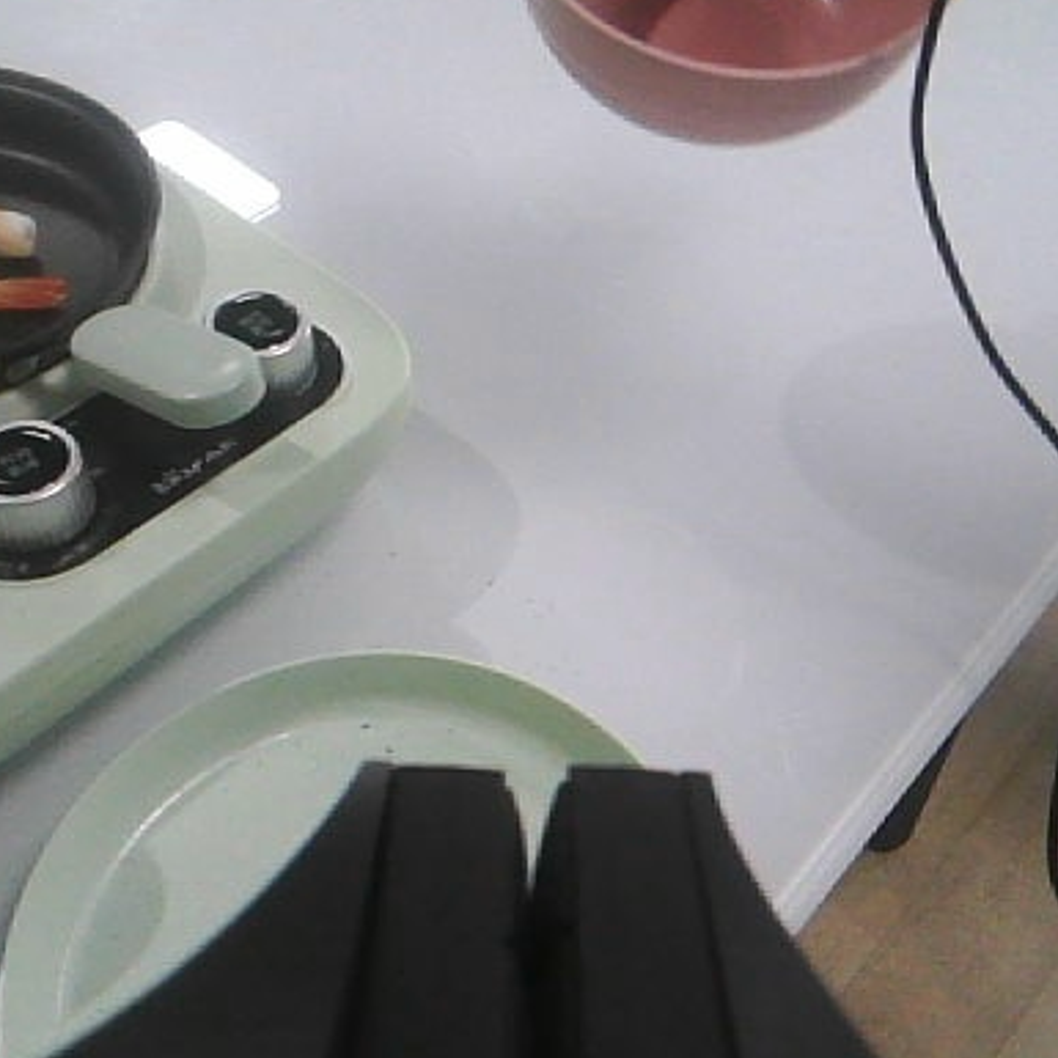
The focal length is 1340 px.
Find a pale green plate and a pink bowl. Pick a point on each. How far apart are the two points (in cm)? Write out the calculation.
Pale green plate: pixel (210, 803), depth ≈ 39.1 cm
Pink bowl: pixel (710, 83), depth ≈ 36.5 cm
Difference across the image ≈ 24.4 cm
Depth difference = 39.1 − 36.5 = 2.6 cm
Straight-line distance = √(difference across the image² + depth difference²) = √(24.4² + 2.6²) = 24.5 cm
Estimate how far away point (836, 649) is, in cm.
45.1
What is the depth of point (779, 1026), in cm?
8.1
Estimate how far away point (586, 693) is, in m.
0.433
